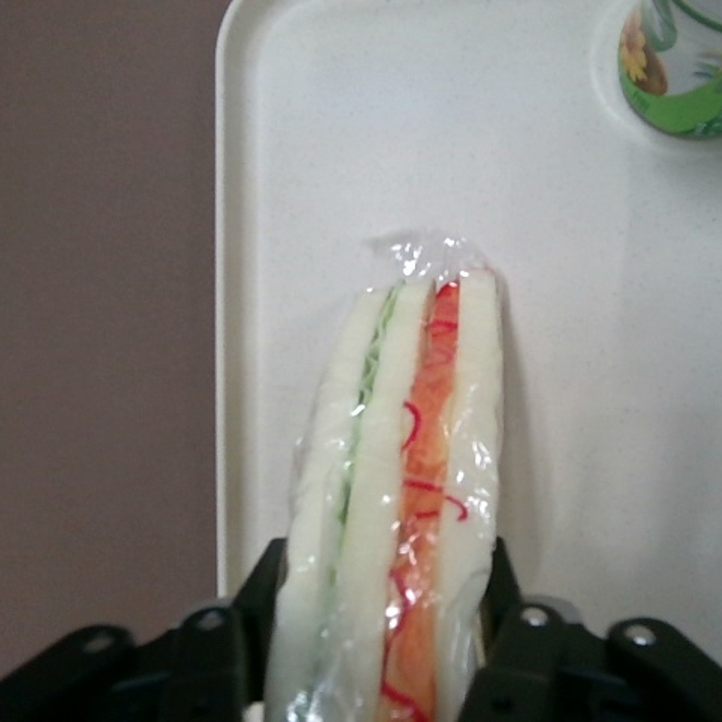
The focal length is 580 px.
the tray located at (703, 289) above/below tool axis (wrist cam) = 72 mm up
end effector approach offset of the tray = 35 mm
the tray lateral side relative to the gripper = right
